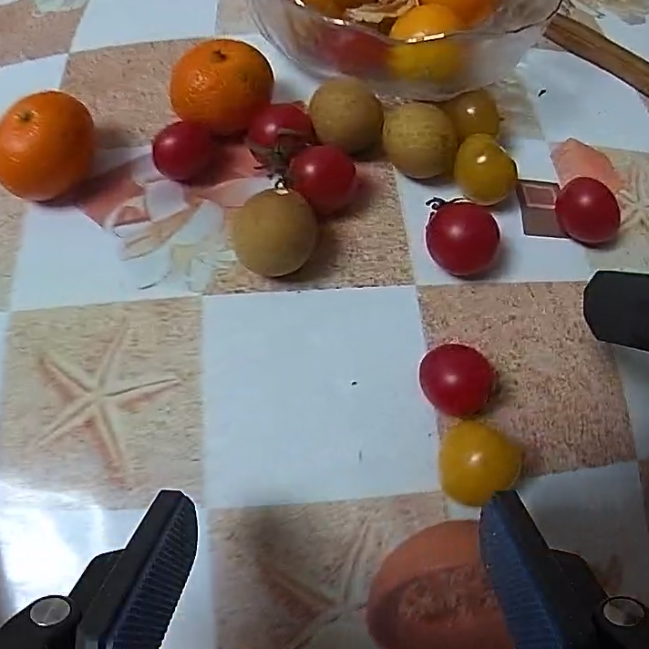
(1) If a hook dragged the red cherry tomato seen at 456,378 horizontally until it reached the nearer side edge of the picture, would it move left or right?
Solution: right
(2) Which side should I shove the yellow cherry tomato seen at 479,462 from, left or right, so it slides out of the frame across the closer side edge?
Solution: left
